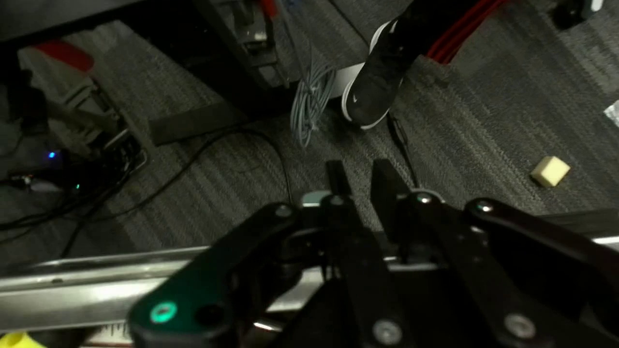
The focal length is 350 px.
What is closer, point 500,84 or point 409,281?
point 409,281

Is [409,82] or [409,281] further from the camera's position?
[409,82]

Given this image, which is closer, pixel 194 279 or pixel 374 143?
pixel 194 279

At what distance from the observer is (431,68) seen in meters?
1.142

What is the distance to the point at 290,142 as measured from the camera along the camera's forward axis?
118.0 centimetres

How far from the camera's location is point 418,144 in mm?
1129

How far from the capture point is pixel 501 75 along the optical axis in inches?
43.84

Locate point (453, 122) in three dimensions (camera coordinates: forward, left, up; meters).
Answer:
(1.121, -0.449, 0.170)

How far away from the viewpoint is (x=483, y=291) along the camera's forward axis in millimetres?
77

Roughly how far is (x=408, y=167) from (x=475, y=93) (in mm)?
316

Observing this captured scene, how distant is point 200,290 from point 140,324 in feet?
0.046

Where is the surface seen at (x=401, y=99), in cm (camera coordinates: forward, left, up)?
(114.6, -28.9, 24.7)

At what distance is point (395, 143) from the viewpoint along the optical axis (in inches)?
44.88

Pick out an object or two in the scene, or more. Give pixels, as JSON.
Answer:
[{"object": "yellow block", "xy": [550, 170]}]

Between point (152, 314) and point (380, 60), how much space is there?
934 mm

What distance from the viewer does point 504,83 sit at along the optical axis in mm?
1111

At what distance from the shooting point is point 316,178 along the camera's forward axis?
116.0 cm

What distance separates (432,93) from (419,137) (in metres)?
0.149
